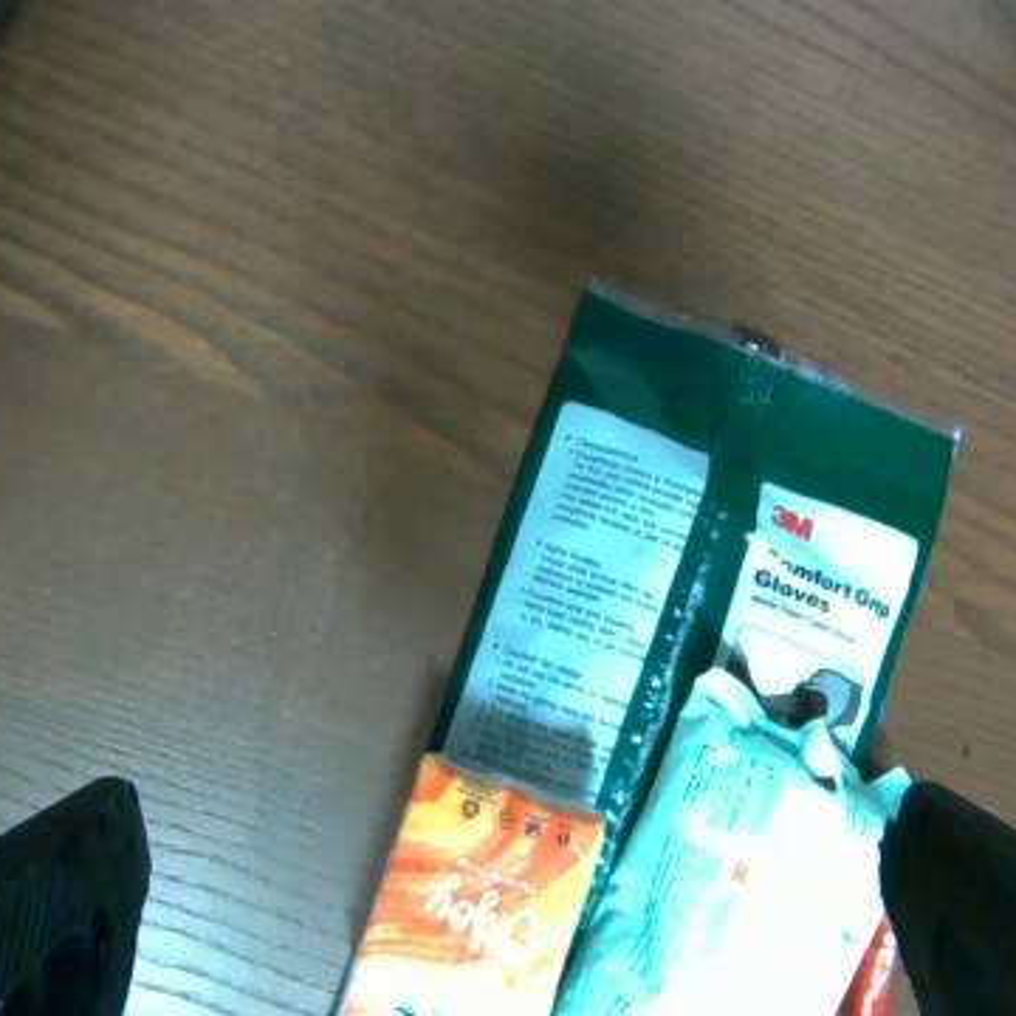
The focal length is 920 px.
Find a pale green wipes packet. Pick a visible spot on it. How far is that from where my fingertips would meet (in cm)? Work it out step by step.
Where the fingertips would meet: pixel (499, 834), depth ≈ 9.5 cm
Pale green wipes packet: pixel (743, 901), depth ≈ 24.5 cm
Forward = object depth - fingertip depth = 24.5 - 9.5 = 15.0 cm
Right of the fingertips ≈ 6.4 cm
Down from the fingertips ≈ 7.2 cm
Total distance = √(forward² + right² + down²) = √(15.0² + 6.4² + 7.2²) = 17.8 cm
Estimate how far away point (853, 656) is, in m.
0.29
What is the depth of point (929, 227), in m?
0.33
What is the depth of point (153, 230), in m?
0.28
